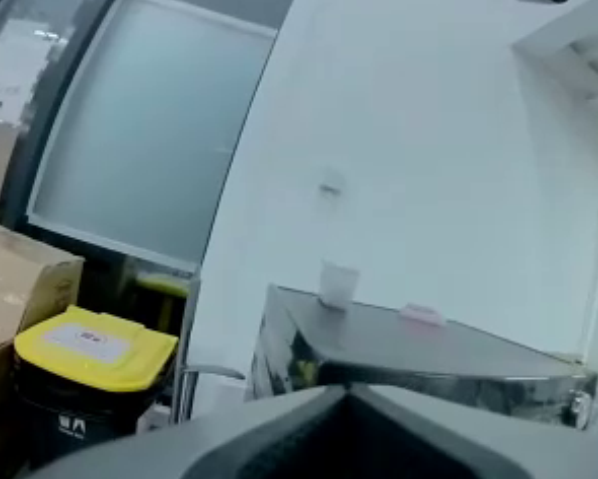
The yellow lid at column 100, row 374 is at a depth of 63 cm.
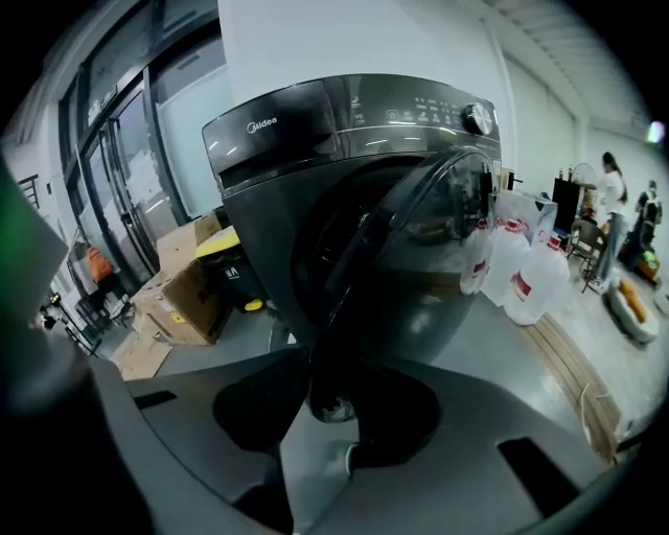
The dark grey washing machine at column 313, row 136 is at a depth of 18 cm.
